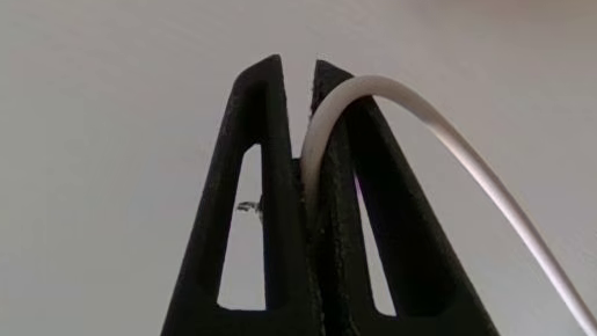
> i need the depth for point [62, 22]
15.5 cm
> How much is the distance from point [541, 134] to point [24, 159]?
13.2 cm
> Depth of point [77, 137] from the viewer?
16.7 cm
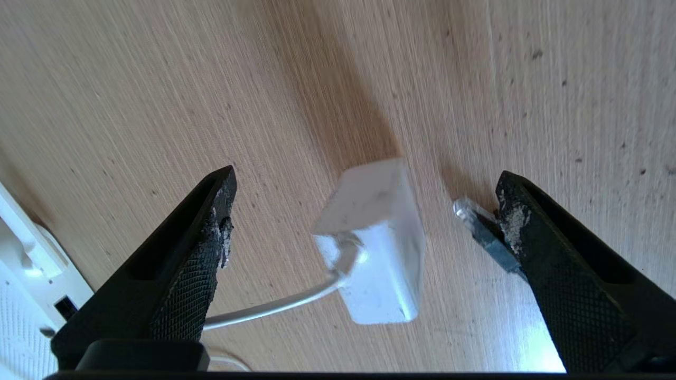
> i need the depth for point [658, 242]
15.0 cm
> How much is the distance from point [390, 111] to point [339, 325]?
14.9 cm
> Depth of point [339, 325] from the viewer?
23.2 cm
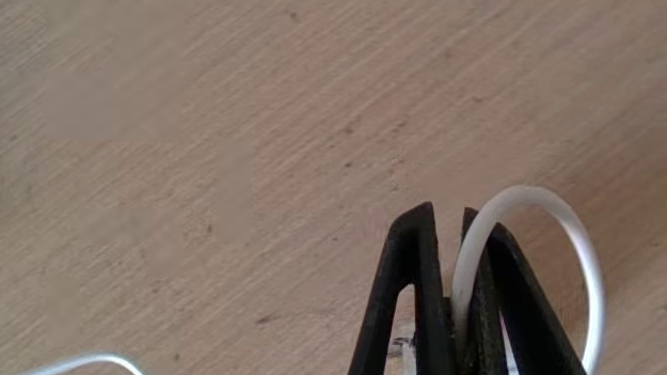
> i need the depth for point [412, 17]
28.5 cm
> How much is the distance from point [215, 131] to point [107, 272]?
7.0 cm
> Depth of point [97, 80] from the viewer?
30.1 cm
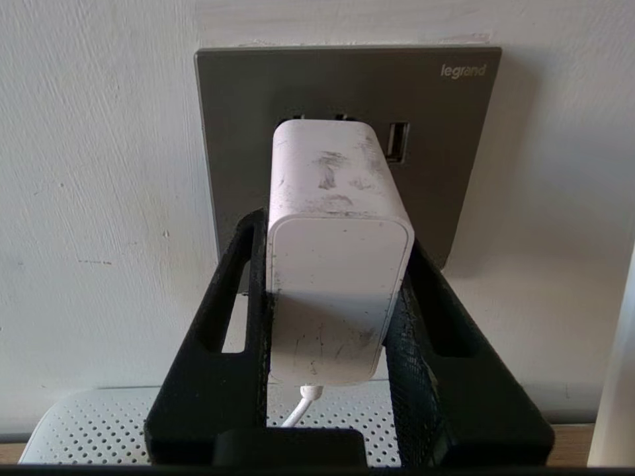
> i need the depth for point [543, 73]
15.7 cm
> How much is the distance from point [28, 375] to point [543, 73]?
25.9 cm
> Depth of point [256, 35] from the viewer?
13.9 cm
